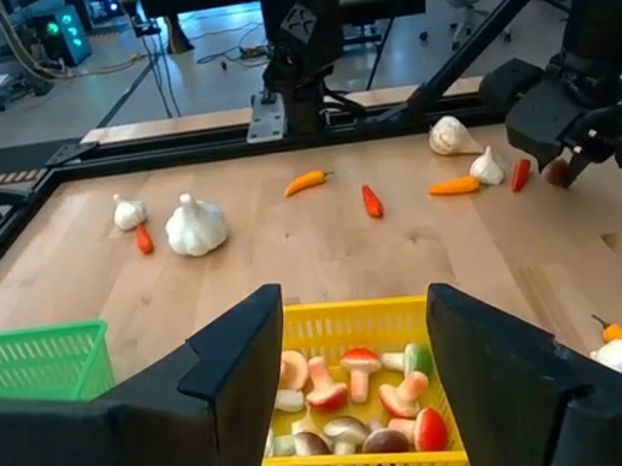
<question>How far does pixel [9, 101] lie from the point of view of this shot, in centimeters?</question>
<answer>392.7 centimeters</answer>
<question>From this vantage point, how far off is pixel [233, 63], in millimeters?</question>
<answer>4030 millimeters</answer>
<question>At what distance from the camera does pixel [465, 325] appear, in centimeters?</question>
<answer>8.5 centimeters</answer>
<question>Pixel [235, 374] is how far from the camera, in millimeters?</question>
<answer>66 millimeters</answer>
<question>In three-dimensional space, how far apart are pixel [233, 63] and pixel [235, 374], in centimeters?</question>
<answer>429.6 centimeters</answer>
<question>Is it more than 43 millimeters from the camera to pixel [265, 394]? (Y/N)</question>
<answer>Y</answer>
